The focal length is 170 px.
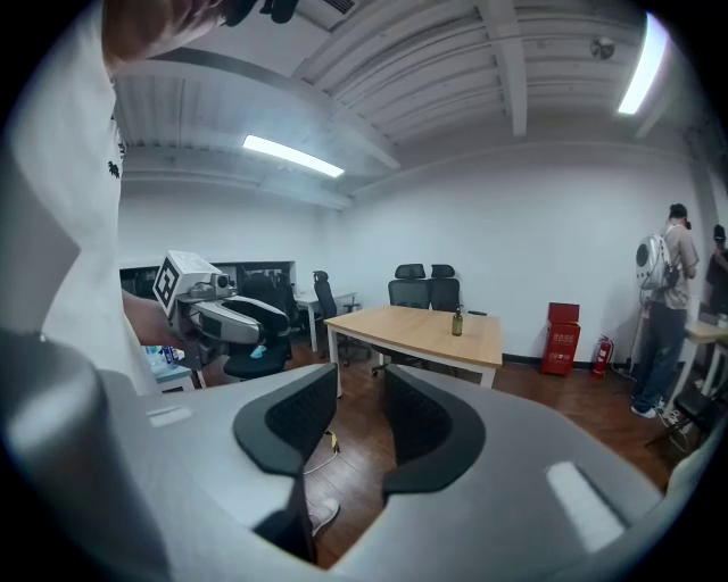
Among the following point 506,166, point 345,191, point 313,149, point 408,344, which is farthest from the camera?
point 345,191

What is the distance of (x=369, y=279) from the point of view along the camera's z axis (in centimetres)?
230.6

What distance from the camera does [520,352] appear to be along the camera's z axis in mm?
1223

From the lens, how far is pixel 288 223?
90.55 inches

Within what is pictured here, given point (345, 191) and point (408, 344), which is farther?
point (345, 191)

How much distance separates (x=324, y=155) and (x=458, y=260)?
1.904 meters

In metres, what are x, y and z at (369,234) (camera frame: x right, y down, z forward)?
(0.053, -0.709, 2.235)

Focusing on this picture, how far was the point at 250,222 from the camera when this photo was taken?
1.909 meters

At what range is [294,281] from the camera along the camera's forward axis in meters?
2.398

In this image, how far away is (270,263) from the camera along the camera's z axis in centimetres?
214.0

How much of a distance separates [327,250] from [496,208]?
94.51 inches

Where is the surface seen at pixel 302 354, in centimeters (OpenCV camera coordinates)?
(-68.9, 72.5, 174.5)

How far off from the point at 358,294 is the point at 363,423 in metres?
1.712

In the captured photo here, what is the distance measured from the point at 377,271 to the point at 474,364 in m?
1.777

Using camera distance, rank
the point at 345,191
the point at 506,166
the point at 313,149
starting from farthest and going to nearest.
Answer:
the point at 345,191, the point at 313,149, the point at 506,166

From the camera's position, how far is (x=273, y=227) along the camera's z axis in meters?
2.147

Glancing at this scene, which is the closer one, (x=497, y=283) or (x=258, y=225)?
(x=497, y=283)

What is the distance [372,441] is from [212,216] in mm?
2647

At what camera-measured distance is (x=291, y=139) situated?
4.363 feet

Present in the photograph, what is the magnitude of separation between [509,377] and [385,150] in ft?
7.688

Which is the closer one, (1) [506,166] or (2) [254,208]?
(1) [506,166]

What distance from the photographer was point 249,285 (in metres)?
1.019

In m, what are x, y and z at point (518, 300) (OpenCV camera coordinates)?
(1.378, 0.117, 1.247)
